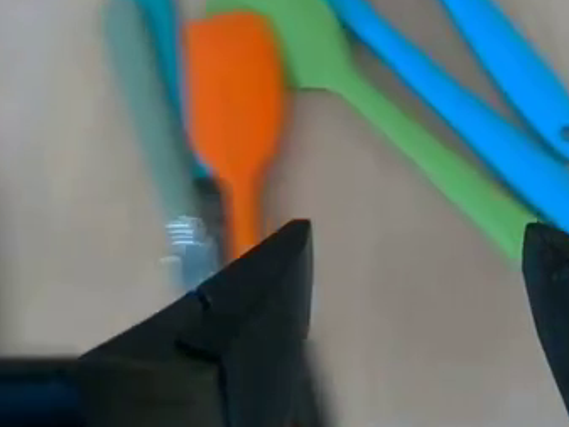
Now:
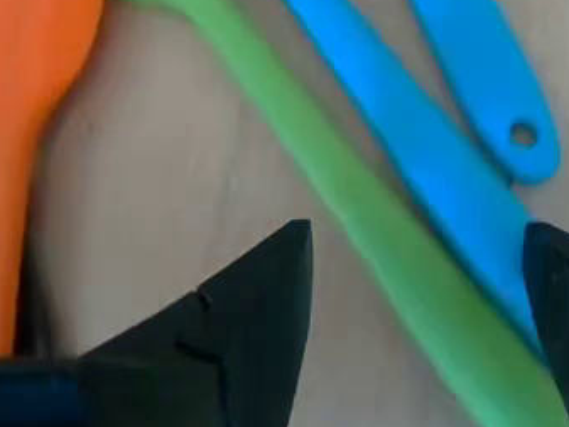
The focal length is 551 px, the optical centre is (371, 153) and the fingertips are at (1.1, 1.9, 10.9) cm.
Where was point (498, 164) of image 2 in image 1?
[557, 155]
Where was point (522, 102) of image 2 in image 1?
[566, 115]
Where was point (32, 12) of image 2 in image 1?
[240, 111]
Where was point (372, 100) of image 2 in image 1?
[467, 128]
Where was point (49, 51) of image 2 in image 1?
[251, 134]
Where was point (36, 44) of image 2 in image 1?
[247, 131]
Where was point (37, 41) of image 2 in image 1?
[247, 129]
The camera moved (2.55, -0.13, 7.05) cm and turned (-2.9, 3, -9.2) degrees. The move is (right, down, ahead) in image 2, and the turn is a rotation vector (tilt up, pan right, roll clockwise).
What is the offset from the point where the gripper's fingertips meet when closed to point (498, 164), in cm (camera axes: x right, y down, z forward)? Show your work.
Match in image 1: (557, 155)
Lens distortion: small
Without the rotation = (557, 155) rotated by (2.9, -3, 9.2) degrees = (525, 154)
Disparity in x = 525 - 498 = 27 px
Pixels from centre = 525 - 371 = 154 px
Depth = (focal length * move right - pixels from centre * move ahead) / disparity = (551 * 2.55 - 154 * 7.05) / 27 = (1405.05 - 1085.7) / 27 = 319.35 / 27 = 11.8 cm
Right of the camera = (x - centre x) * depth / focal length = (498 - 371) * 11.8 / 551 = 2.7 cm
Down from the camera = (y - centre y) * depth / focal length = (164 - 153) * 11.8 / 551 = 0.2 cm
Offset = (right, down, depth) - fingertips = (2.7, 0.2, 11.8) - (1.1, 1.9, 10.9) = (1.6, -1.7, 0.9) cm
If I closed now, would that point be between the fingertips? maybe
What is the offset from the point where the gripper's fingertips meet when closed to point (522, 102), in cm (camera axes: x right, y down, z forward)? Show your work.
Match in image 1: (566, 115)
Lens distortion: small
Without the rotation = (566, 115) rotated by (2.9, -3, 9.2) degrees = (540, 117)
Disparity in x = 540 - 522 = 18 px
Pixels from centre = 540 - 371 = 169 px
Depth = (focal length * move right - pixels from centre * move ahead) / disparity = (551 * 2.55 - 169 * 7.05) / 18 = (1405.05 - 1191.45) / 18 = 213.6 / 18 = 11.9 cm
Right of the camera = (x - centre x) * depth / focal length = (522 - 371) * 11.9 / 551 = 3.3 cm
Down from the camera = (y - centre y) * depth / focal length = (102 - 153) * 11.9 / 551 = -1.1 cm
Offset = (right, down, depth) - fingertips = (3.3, -1.1, 11.9) - (1.1, 1.9, 10.9) = (2.2, -3.0, 1.0) cm
If I closed now, would that point be between the fingertips? no
